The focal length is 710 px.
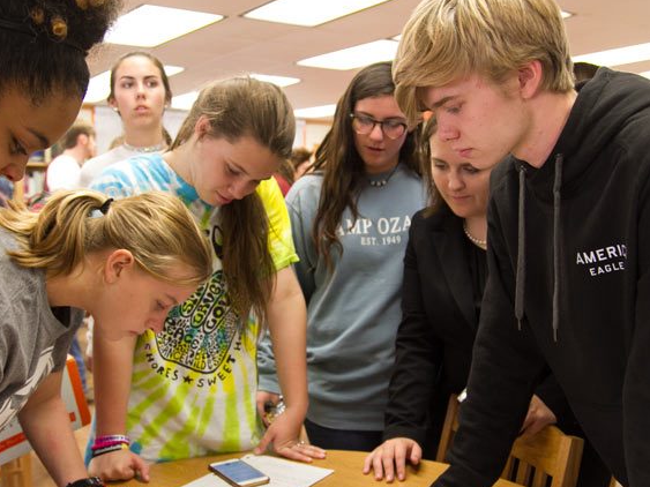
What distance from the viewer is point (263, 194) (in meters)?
1.82

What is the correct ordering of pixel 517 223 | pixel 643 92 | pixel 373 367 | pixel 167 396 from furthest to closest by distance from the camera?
pixel 373 367 > pixel 167 396 > pixel 517 223 > pixel 643 92

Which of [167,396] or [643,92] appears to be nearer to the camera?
[643,92]

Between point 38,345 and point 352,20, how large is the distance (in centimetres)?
484

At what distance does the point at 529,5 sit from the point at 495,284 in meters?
0.52

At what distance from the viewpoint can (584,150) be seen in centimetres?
105

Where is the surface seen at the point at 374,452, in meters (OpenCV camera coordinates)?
(0.11, 0.46, 1.55)

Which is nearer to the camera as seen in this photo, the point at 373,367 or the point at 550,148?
the point at 550,148

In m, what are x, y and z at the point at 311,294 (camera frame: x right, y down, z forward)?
(-0.04, 0.15, 2.03)

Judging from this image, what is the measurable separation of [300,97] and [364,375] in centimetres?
807

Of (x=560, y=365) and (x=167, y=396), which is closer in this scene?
(x=560, y=365)

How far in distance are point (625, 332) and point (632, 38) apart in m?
6.16

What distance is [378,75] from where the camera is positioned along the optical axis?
1924 mm

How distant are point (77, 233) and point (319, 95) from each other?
843 centimetres

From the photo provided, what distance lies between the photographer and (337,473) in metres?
1.51

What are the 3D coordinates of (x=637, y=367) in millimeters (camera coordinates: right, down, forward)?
(428, 170, 984)

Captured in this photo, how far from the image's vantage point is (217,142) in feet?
5.15

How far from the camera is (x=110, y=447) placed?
1457 mm

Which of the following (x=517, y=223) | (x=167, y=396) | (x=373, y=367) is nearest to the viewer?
(x=517, y=223)

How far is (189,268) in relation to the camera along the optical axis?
4.37 feet

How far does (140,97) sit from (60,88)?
234 centimetres

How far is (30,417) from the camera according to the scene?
1424 millimetres

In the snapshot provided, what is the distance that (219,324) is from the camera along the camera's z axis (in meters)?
1.65
